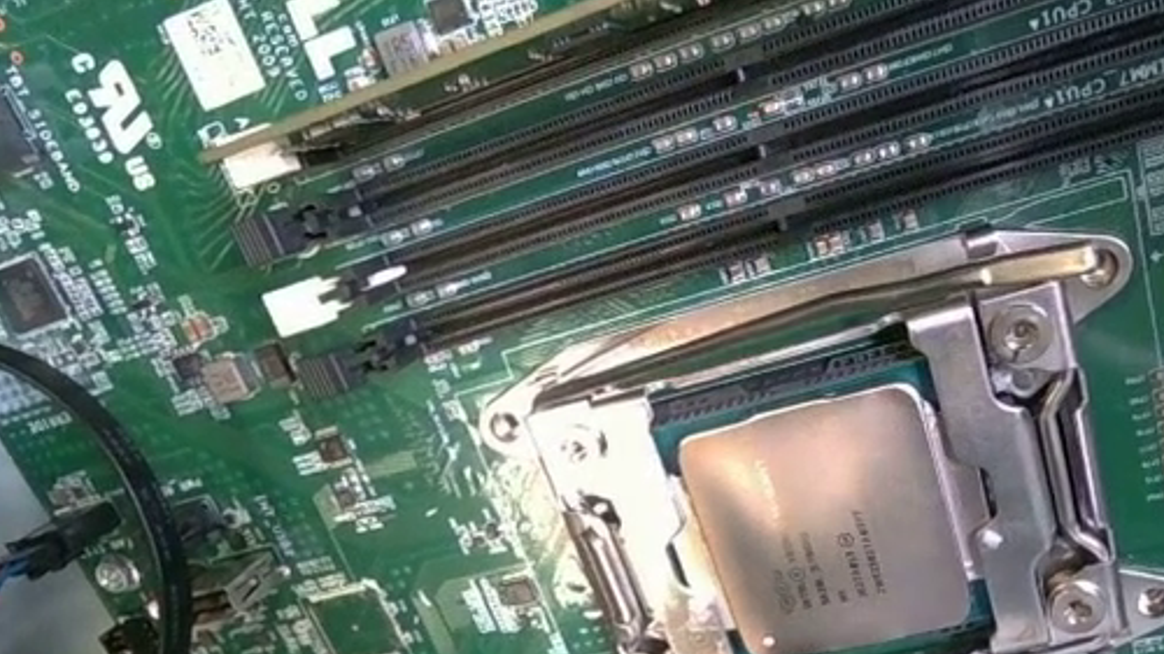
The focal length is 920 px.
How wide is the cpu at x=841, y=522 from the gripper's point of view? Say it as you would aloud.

Four centimetres

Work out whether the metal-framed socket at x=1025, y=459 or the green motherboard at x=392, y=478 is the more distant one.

The green motherboard

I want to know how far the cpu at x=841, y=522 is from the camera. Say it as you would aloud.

Fourteen centimetres

